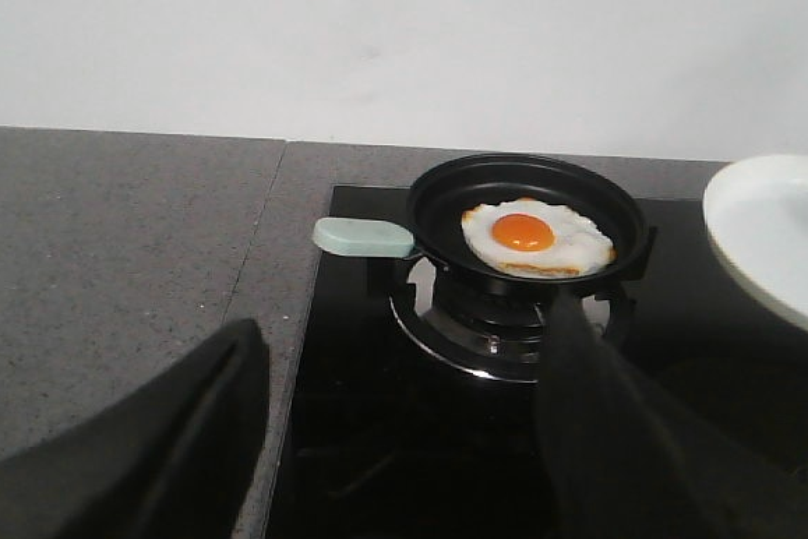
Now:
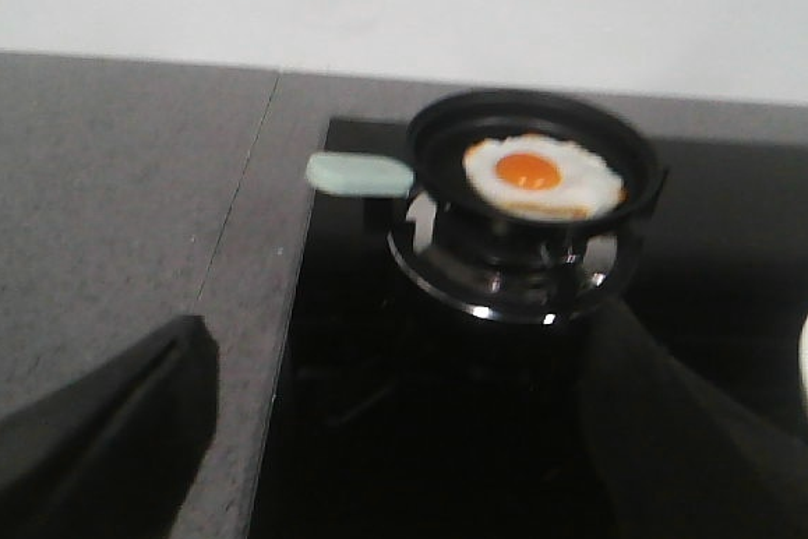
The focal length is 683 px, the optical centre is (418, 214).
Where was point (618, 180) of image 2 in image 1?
[608, 241]
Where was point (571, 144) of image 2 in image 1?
[562, 208]
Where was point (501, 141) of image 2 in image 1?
[496, 206]
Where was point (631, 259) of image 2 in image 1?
[624, 317]
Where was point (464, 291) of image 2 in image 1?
[463, 354]
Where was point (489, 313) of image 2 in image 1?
[487, 376]
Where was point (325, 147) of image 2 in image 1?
[330, 214]
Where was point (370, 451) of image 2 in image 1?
[374, 514]
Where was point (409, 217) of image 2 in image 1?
[410, 281]
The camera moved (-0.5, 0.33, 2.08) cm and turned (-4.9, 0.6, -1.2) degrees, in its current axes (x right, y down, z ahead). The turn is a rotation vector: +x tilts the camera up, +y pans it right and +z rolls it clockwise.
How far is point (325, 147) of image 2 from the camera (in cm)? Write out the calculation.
Match in image 1: (330, 214)
Lens distortion: small
Corrected for the turn = (330, 214) rotated by (4.9, -0.6, 1.2) degrees = (323, 153)
Shift in y = 153 - 147 = 6 px, too small to triangulate
Depth ≈ 59.4 cm
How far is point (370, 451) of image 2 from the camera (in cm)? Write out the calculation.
Match in image 1: (374, 514)
Lens distortion: small
Corrected for the turn = (374, 514) rotated by (4.9, -0.6, 1.2) degrees = (363, 446)
Shift in x = 363 - 370 = -7 px, too small to triangulate
Depth ≈ 36.0 cm
